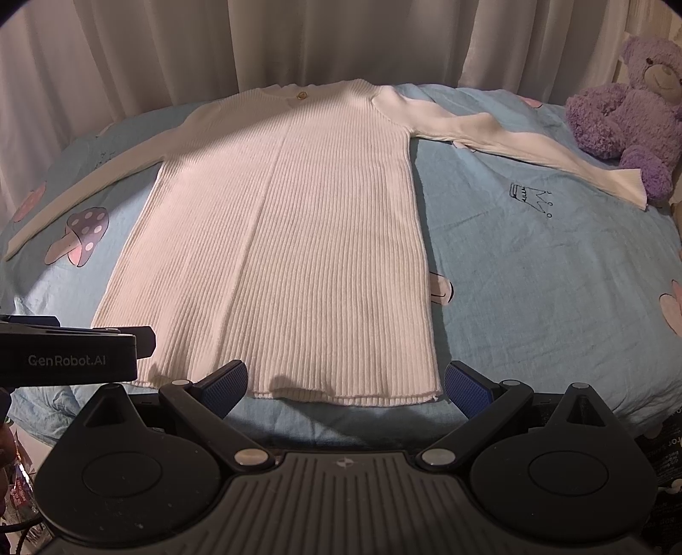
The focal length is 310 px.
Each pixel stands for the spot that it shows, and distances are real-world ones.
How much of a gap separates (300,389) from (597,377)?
9.85 inches

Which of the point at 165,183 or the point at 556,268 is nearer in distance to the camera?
the point at 556,268

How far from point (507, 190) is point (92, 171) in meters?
0.70

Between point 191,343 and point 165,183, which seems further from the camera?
point 165,183

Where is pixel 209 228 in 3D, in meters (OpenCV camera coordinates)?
(-0.145, -0.063, 0.312)

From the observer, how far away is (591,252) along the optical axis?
0.27 metres

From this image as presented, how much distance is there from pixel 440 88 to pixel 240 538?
0.67 m

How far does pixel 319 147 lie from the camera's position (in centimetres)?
38.8

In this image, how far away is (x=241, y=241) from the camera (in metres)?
0.30

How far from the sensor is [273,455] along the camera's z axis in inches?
2.24

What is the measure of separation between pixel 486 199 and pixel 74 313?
491 millimetres

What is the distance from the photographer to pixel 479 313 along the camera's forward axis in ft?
0.82

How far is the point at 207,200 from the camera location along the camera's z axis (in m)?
0.34

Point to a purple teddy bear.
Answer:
(627, 111)

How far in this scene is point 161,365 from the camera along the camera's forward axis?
0.740ft

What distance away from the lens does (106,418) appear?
0.216ft

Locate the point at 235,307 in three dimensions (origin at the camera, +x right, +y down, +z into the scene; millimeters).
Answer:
(-93, 16, 256)
